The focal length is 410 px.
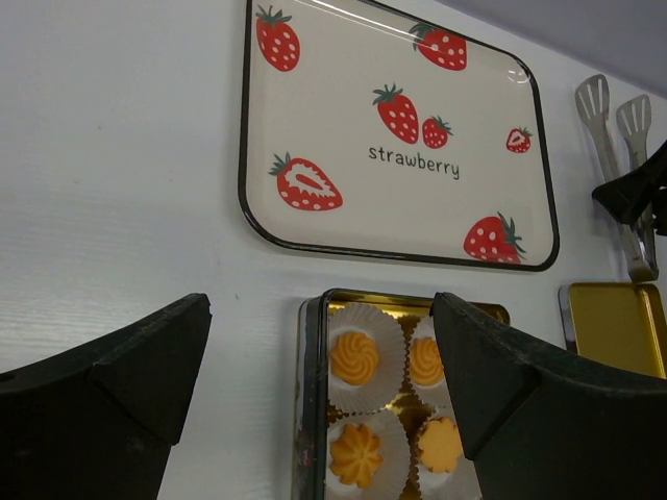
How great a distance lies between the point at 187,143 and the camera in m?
0.314

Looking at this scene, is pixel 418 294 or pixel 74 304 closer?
pixel 74 304

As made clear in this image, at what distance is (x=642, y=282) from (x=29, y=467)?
619 millimetres

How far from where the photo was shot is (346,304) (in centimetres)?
30.4

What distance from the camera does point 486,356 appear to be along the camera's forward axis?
97mm

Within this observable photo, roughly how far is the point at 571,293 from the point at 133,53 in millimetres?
486

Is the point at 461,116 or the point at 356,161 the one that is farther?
the point at 461,116

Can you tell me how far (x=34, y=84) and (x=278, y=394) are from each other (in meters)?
0.277

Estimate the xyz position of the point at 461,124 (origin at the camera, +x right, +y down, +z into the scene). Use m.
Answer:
(0.135, -0.142, 0.440)

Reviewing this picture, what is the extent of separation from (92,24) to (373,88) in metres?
0.240

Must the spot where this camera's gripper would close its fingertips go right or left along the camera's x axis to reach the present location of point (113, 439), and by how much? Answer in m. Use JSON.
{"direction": "left", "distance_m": 0.041}

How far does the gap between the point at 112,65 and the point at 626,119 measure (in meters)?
0.655

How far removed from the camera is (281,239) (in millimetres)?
316

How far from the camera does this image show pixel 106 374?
0.083 metres

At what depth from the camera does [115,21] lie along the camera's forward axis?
0.310 metres

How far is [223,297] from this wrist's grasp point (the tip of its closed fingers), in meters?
0.172

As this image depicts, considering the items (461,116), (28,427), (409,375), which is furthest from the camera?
(461,116)

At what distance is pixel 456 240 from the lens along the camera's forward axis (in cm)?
40.4

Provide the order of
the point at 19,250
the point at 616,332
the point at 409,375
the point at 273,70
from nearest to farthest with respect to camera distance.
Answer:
the point at 19,250 < the point at 409,375 < the point at 273,70 < the point at 616,332

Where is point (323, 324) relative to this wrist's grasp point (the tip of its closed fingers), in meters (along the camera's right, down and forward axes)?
(-0.003, 0.031, 0.131)

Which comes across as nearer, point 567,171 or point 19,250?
point 19,250

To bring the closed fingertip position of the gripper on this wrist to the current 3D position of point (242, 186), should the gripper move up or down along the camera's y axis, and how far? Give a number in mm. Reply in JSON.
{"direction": "up", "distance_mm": 69}

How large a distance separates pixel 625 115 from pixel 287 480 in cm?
65.6

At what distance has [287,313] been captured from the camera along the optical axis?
12.59 inches

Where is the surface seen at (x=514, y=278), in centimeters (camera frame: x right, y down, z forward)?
(18.8, 2.4, 42.9)

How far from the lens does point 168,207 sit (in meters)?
0.298

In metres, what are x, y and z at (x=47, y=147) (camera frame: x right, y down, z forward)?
(-0.196, -0.074, 0.274)
